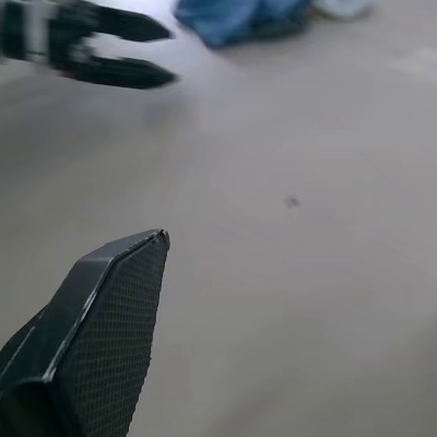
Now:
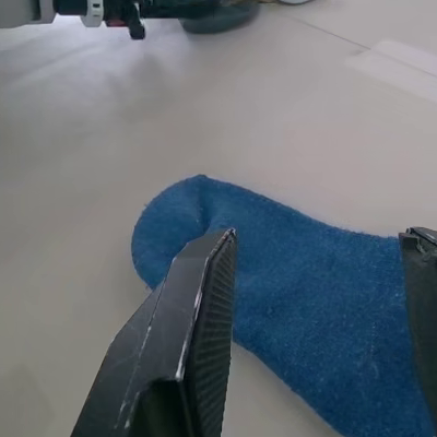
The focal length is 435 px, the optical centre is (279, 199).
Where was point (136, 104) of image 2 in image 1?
[205, 97]
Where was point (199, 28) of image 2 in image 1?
[259, 39]
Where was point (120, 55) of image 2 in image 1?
[192, 60]
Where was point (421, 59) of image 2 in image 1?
out of view
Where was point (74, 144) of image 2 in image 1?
[154, 126]
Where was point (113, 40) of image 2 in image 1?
[185, 50]
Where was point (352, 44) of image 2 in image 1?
[394, 50]
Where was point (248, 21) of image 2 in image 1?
[302, 33]
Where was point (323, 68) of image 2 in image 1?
[368, 69]
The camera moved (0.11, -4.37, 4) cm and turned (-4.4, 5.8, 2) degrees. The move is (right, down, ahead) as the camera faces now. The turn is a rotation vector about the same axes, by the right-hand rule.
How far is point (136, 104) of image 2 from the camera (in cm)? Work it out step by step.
Same point in image 1: (205, 97)
Lens distortion: small
With the camera's turn undone = (205, 97) rotated by (4.4, -5.8, -2) degrees = (152, 62)
Disparity in y = 62 - 104 = -42 px
Pixels from centre = 62 - 199 = -137 px
Depth = (focal length * move down - pixels from centre * move ahead) / disparity = (435 * (-4.37) - (-137) * 4) / (-42) = (-1900.95 - (-548)) / (-42) = -1352.95 / (-42) = 32.2 cm
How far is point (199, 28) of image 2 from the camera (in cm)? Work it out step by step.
Same point in image 1: (259, 39)
Lens distortion: small
With the camera's turn undone = (259, 39) rotated by (4.4, -5.8, -2) degrees = (207, 0)
Disparity in y = 0 - 28 = -28 px
Pixels from centre = 0 - 199 = -199 px
Depth = (focal length * move down - pixels from centre * move ahead) / disparity = (435 * (-4.37) - (-199) * 4) / (-28) = (-1900.95 - (-796)) / (-28) = -1104.95 / (-28) = 39.5 cm
